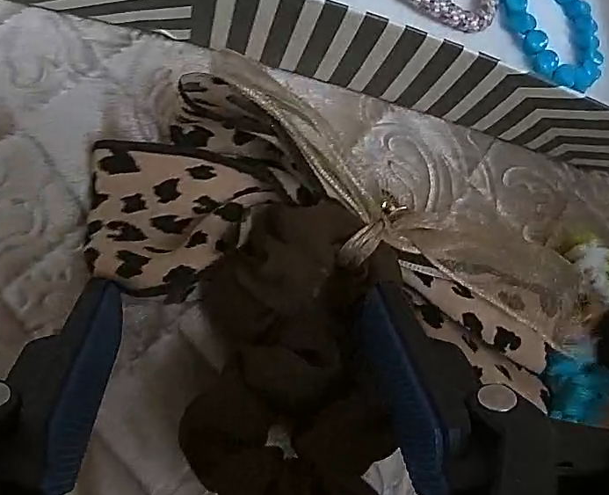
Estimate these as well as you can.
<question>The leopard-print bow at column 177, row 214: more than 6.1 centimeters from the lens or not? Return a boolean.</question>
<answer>true</answer>
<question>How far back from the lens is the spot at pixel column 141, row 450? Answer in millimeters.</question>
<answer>117 millimeters</answer>
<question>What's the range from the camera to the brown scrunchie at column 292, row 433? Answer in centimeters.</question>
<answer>11.2 centimeters</answer>
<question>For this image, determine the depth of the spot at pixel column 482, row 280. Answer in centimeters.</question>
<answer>13.3 centimeters</answer>
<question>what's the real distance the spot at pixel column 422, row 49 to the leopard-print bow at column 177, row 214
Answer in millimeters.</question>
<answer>77 millimeters</answer>
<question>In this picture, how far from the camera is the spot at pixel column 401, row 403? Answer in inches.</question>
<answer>3.7 inches</answer>
